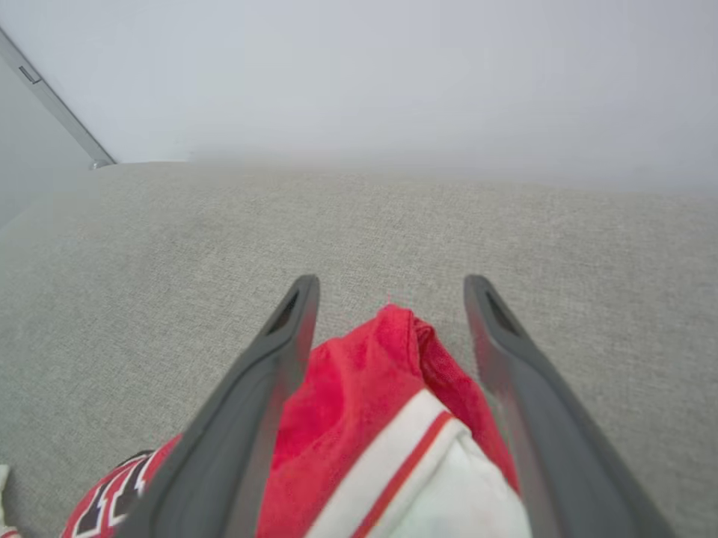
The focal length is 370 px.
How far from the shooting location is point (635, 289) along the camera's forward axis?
19.3 cm

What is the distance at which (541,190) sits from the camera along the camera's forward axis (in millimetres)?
282

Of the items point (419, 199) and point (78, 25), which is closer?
point (419, 199)

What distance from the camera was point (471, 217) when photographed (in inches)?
10.71

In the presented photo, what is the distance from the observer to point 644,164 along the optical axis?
0.380m

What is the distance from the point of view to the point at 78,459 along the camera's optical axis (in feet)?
0.703

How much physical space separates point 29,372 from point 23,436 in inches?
2.17

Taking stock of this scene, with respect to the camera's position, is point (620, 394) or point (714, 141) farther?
point (714, 141)

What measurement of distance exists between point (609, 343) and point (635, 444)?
0.165ft

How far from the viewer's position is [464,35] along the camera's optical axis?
36.7cm

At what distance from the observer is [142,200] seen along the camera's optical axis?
427mm

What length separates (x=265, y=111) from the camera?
570 millimetres

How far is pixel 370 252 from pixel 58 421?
0.227 m

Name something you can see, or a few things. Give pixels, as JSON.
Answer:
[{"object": "garment", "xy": [357, 396]}]

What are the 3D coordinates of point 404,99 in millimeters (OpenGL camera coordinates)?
(57, 213, -452)

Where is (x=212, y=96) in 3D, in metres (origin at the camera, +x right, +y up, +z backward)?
(-0.234, 0.278, -0.594)

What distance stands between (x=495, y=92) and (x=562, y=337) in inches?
12.60

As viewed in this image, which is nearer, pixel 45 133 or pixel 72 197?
pixel 72 197
